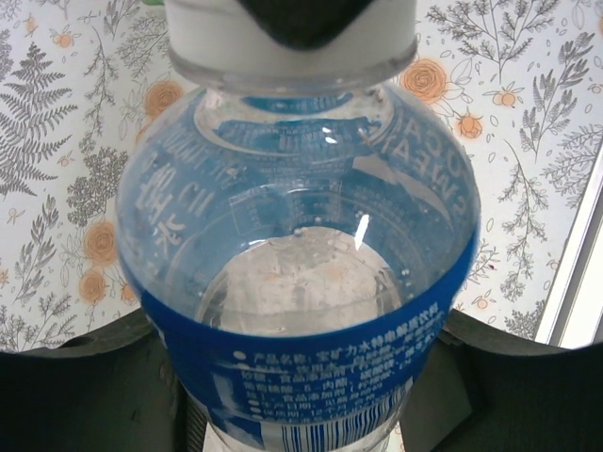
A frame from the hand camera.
Query: How far is the point at <167, 432> from the point at <560, 210> in cm? Return JSON.
Result: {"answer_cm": 32.5}
Query: How far is the point at <152, 349> from the point at <86, 209> in cm? Return JSON.
Result: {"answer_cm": 32.6}
Query: How far is the point at <583, 37> from the point at <75, 277> in cm? Return JSON.
Result: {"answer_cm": 49.4}
Query: Which has the lower depth value, the point at <152, 349> or the point at <75, 277>? Return JSON.
Result: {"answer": "point at <152, 349>"}
Query: What's the range from the camera to the point at <86, 209> in cm? Return JSON.
Result: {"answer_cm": 35.3}
Query: Find the depth of the point at <167, 432>. Give it in cm. Return JSON.
Result: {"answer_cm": 8.6}
Query: Distance of the point at <583, 37> from the lens in cm? Return JSON.
Result: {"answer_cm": 30.2}
